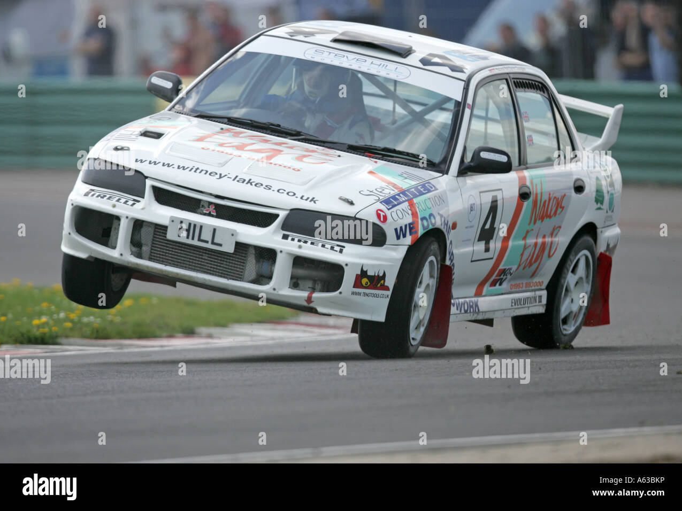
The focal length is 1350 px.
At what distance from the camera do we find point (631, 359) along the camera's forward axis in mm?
8278

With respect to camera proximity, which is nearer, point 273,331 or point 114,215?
point 114,215

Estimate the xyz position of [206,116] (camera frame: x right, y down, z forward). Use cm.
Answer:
(-82, -85, 818)

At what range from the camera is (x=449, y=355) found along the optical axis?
870cm

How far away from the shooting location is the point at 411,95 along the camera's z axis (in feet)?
26.7

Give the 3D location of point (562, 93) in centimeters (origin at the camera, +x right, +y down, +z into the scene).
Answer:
(301, -221, 1832)

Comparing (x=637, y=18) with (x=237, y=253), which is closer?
(x=237, y=253)

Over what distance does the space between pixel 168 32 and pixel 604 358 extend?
11836mm

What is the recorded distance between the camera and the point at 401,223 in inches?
280

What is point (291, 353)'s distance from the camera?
896cm

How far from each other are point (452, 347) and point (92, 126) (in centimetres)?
1028

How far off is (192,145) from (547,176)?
8.55ft

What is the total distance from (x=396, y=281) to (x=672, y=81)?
39.3ft

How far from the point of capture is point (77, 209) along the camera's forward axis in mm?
7471

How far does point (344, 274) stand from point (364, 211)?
1.12 feet

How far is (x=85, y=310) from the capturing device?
10.3m

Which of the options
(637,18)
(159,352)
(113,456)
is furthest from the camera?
(637,18)

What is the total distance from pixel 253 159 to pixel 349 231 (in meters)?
0.73

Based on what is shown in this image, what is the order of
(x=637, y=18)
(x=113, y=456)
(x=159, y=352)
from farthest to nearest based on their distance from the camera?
(x=637, y=18) > (x=159, y=352) > (x=113, y=456)

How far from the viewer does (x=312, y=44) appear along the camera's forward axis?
27.9ft

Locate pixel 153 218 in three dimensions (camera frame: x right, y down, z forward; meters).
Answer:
(-1.00, -0.19, 7.17)

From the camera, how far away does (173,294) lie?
1222 centimetres

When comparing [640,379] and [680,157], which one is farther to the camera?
[680,157]
